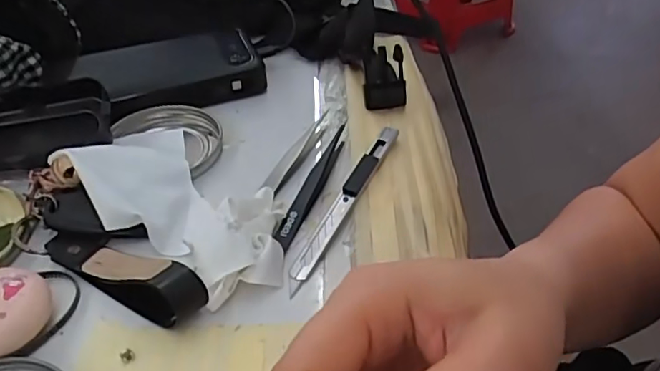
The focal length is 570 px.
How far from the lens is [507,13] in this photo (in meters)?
2.262

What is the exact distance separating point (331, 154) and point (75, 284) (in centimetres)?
16.5

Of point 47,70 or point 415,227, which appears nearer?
point 415,227

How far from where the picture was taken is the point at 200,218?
0.331 meters

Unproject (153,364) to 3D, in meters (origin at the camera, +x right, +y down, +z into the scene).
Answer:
(-0.082, 0.083, 0.264)

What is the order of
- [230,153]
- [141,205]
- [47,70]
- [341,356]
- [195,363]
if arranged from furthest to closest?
[47,70]
[230,153]
[141,205]
[195,363]
[341,356]

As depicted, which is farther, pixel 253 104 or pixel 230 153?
pixel 253 104

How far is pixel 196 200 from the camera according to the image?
1.135 feet

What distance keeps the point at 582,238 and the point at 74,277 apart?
0.896ft

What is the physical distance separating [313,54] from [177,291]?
275mm

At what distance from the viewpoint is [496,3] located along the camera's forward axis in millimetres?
2250

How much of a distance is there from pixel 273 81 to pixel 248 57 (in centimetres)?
3.9

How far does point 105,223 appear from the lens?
0.310 m

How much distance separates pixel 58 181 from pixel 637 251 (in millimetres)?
334

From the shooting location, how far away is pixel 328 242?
31.2 cm

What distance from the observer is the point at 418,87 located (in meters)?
0.435

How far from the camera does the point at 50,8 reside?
17.20 inches

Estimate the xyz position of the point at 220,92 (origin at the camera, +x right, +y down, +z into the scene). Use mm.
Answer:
(-83, -70, 425)

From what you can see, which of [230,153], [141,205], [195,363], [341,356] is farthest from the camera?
[230,153]

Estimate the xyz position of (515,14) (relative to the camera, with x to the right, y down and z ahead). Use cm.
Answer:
(74.3, -68.3, 226.3)

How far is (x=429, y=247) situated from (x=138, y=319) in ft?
0.515

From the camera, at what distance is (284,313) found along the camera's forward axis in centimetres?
28.4

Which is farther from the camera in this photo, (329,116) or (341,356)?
(329,116)
